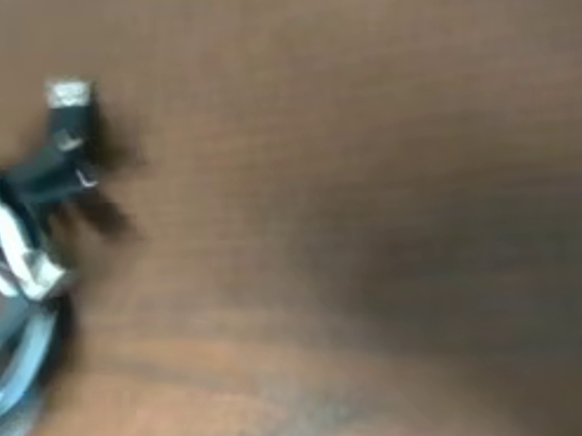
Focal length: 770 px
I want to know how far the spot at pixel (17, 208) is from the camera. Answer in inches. 8.5 inches
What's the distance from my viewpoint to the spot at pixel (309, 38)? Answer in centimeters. 23.2 centimeters
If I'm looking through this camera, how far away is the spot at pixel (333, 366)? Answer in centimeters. 20.1 centimeters
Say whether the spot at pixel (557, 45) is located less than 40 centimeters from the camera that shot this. yep
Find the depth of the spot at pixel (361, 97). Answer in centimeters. 22.1 centimeters
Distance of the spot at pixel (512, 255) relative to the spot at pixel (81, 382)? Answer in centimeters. 12.4 centimeters
